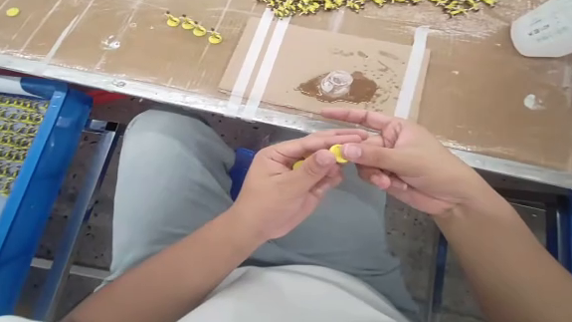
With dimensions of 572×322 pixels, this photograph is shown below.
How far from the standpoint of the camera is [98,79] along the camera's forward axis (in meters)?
0.37

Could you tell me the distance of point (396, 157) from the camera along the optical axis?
265 mm

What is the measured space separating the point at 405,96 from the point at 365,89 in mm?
49

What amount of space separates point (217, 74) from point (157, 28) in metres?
0.13

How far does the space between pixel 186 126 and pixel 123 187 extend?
14.0cm

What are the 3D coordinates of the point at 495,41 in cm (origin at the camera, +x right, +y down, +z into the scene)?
(27.5, -20.3, 40.4)

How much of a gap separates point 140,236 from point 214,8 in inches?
16.11

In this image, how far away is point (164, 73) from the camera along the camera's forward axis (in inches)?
14.72

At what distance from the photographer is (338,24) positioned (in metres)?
0.39

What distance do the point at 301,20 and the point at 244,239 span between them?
346mm

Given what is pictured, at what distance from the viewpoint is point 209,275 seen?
32.3 centimetres

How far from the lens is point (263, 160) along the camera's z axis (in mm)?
294

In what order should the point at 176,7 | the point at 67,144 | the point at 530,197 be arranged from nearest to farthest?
the point at 176,7 → the point at 67,144 → the point at 530,197

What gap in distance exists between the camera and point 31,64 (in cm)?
36.2

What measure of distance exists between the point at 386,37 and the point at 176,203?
0.40 metres

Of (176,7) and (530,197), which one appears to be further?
(530,197)

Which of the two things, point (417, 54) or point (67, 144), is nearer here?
point (417, 54)

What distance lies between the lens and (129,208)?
0.44 metres

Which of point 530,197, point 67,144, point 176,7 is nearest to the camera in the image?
point 176,7

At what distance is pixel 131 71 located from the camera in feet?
1.22

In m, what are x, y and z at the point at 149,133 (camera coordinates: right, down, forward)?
(-0.190, -0.045, 0.422)

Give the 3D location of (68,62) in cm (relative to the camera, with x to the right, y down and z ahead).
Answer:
(-30.0, -16.9, 36.6)
